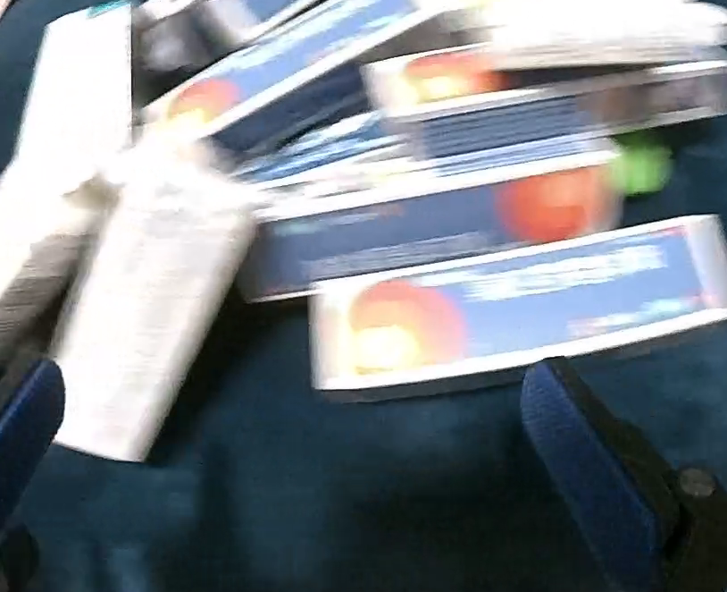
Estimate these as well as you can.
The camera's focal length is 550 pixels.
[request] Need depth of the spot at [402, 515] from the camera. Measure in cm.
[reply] About 17.1 cm from the camera.
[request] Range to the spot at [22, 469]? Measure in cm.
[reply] I'd estimate 8.3 cm.
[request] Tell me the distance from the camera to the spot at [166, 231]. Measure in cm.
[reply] That's 15.8 cm.
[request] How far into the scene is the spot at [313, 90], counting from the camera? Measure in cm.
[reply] Looks like 18.9 cm.
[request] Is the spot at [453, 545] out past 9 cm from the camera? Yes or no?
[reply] yes
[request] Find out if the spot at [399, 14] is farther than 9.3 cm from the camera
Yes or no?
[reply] yes
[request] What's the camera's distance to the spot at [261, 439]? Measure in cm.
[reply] Around 19.2 cm.
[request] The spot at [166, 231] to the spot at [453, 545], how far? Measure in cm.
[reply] Approximately 13.4 cm.
